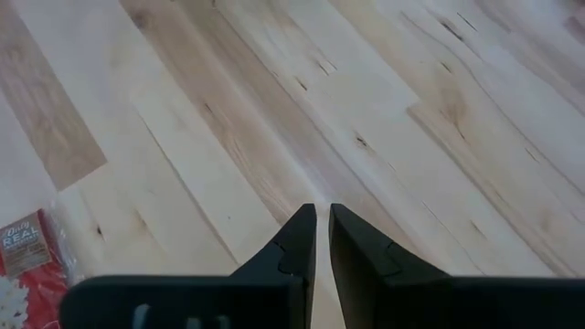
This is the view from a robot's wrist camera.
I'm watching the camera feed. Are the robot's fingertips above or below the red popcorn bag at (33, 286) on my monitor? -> above
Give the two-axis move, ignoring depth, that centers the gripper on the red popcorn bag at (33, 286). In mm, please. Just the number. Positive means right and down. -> (-214, 110)
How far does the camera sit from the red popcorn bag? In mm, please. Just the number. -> 227
